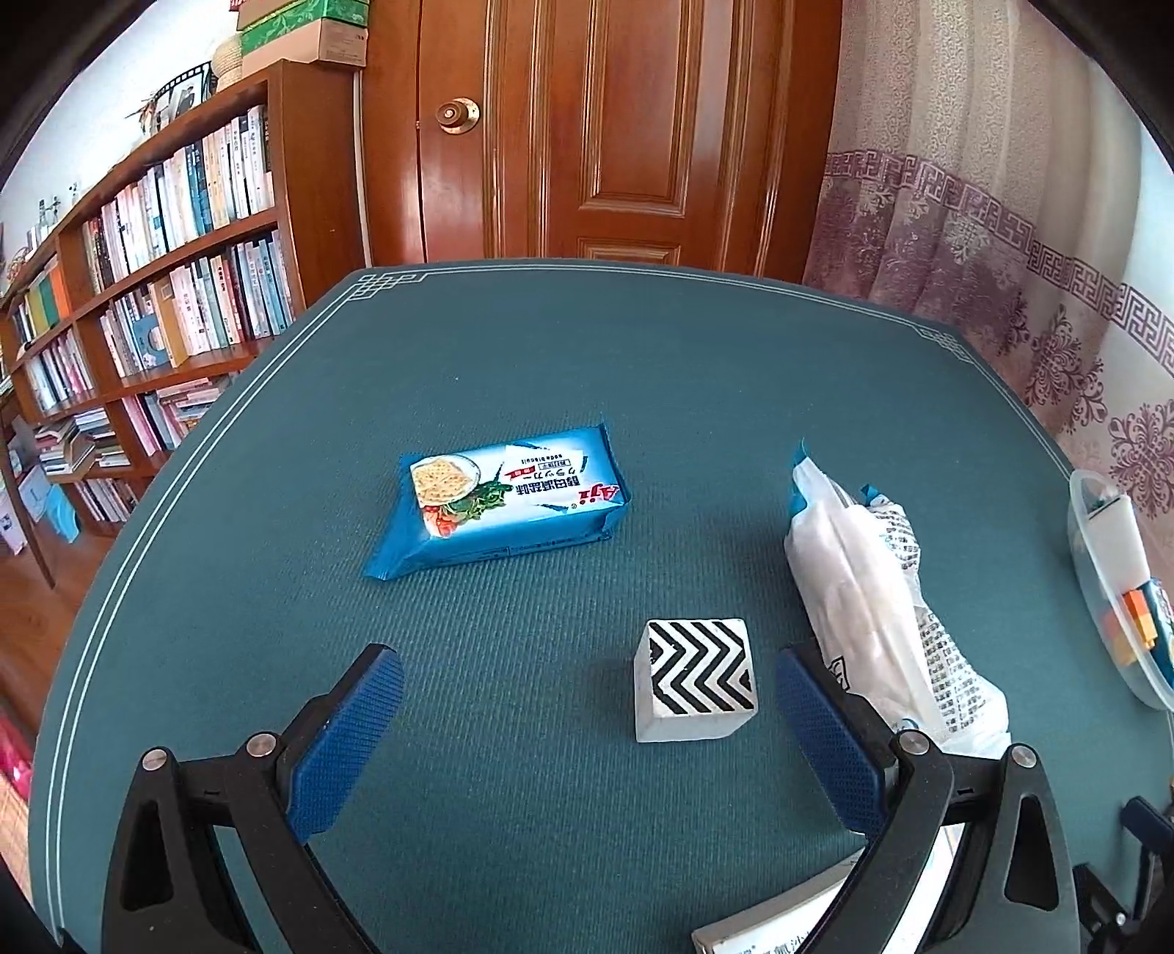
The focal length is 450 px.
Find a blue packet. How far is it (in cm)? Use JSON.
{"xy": [548, 492], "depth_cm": 17.0}
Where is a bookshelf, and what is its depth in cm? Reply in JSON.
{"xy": [332, 213], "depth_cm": 54.8}
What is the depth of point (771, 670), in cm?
14.6
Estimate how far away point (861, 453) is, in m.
0.23
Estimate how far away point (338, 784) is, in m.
0.07
